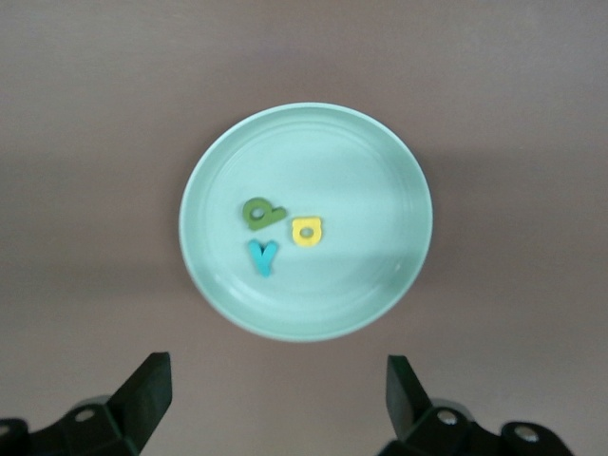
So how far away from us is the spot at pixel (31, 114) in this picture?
about 0.270 meters
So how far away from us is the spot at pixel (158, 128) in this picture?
about 0.280 meters
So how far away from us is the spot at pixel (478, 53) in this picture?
about 0.278 meters
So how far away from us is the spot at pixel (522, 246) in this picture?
about 0.339 meters
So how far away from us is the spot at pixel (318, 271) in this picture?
about 0.327 meters
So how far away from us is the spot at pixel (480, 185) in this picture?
about 0.315 meters
